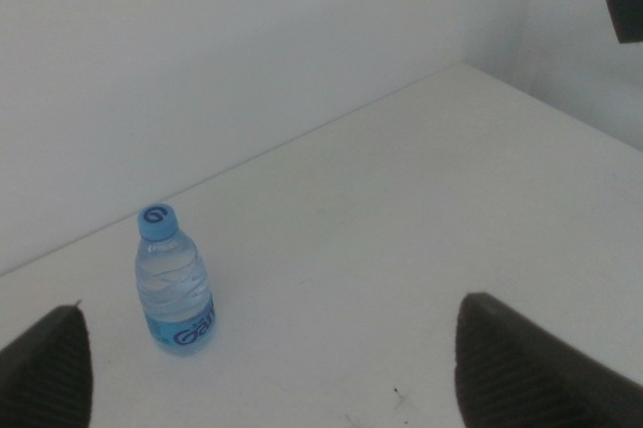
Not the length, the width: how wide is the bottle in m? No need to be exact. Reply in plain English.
roughly 0.06m
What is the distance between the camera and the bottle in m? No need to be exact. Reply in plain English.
0.51m or so.
